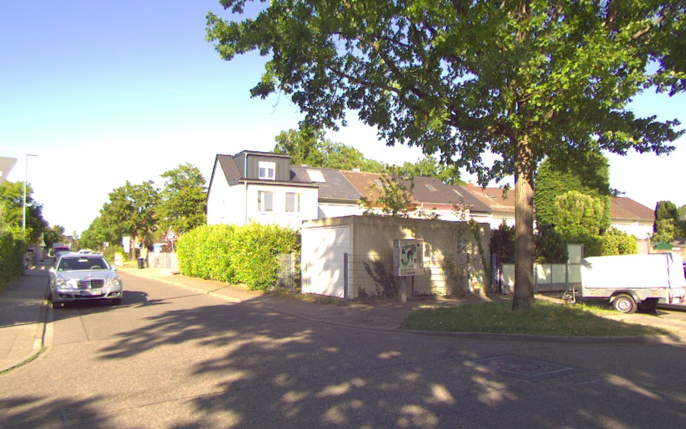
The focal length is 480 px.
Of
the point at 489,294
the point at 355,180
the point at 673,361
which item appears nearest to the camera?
the point at 673,361

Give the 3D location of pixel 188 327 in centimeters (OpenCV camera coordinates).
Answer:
(-294, 204, 872)

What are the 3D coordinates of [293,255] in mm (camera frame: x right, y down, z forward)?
(-1799, 1417, 16983)

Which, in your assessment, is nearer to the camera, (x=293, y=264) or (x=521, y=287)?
(x=521, y=287)

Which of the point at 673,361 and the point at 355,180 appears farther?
the point at 355,180

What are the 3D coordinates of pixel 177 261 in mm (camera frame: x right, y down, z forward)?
(-10947, 2960, 30507)

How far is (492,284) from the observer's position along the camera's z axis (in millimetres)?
17594

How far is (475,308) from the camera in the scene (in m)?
10.9

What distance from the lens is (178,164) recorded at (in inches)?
2276

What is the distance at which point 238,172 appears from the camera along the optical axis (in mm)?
34443

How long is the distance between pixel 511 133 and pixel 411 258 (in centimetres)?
432

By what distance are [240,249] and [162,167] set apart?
138 feet

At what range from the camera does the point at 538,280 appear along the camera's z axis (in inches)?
720

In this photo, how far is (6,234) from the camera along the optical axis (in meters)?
17.4

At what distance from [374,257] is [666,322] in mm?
7095

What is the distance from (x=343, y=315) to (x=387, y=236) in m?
4.32

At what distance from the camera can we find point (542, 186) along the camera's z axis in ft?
108

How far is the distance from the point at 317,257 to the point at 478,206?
33.5 metres

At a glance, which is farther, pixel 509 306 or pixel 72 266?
pixel 72 266

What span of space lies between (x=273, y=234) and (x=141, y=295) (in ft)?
16.1

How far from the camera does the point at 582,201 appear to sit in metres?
27.8

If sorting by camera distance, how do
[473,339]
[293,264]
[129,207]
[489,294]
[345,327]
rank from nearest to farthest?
1. [473,339]
2. [345,327]
3. [489,294]
4. [293,264]
5. [129,207]

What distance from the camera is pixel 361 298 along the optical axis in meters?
13.4
